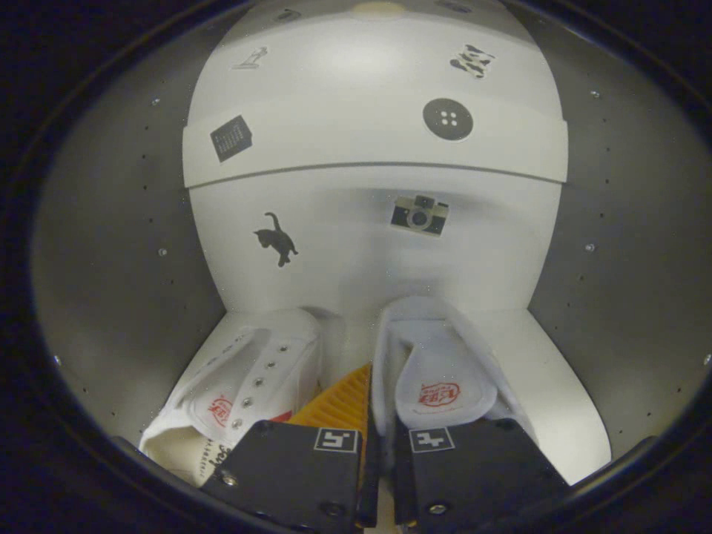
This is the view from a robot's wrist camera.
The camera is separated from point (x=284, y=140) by 16 cm.
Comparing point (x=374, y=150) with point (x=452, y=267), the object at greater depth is point (x=452, y=267).
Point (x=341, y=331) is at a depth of 22 cm.
